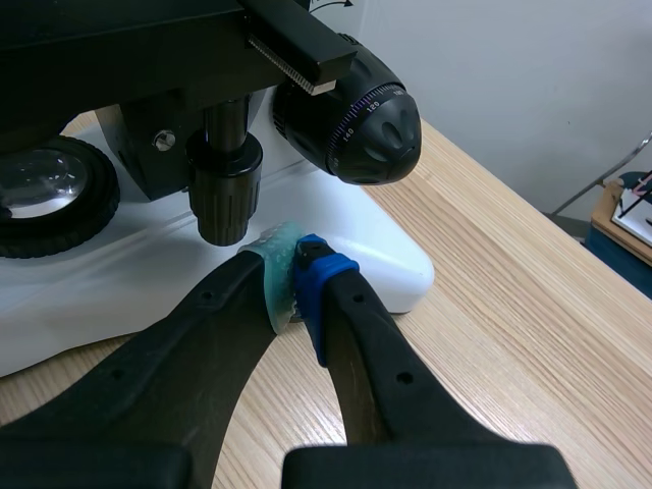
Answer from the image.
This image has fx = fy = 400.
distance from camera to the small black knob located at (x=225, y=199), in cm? Close to 15.1 cm.
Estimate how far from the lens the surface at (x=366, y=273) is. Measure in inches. The depth is 9.2 in.
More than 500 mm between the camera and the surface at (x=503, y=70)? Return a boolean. True
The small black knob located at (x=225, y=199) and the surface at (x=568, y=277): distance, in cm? Estimated: 30.2 cm.
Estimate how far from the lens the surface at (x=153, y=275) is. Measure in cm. It's 18.9 cm away.
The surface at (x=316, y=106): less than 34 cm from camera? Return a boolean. True
